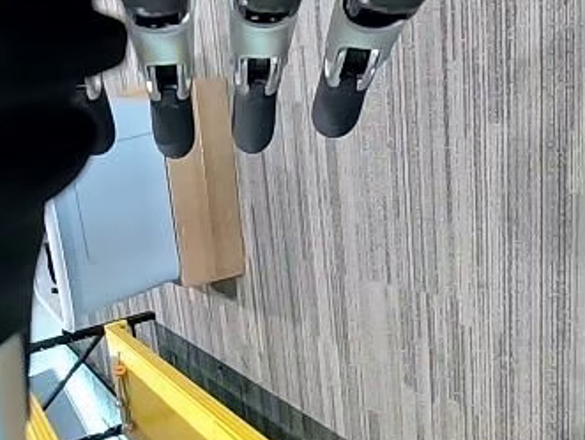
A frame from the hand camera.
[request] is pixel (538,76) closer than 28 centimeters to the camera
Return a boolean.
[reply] False
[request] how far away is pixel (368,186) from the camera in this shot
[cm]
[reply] Roughly 85.5 centimeters from the viewpoint.
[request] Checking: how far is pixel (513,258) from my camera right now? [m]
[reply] Somewhere near 0.714 meters.
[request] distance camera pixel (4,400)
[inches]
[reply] 2.5 inches or so.
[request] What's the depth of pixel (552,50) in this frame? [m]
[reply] Roughly 0.629 meters.
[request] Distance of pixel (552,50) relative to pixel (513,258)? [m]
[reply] Just about 0.239 meters.
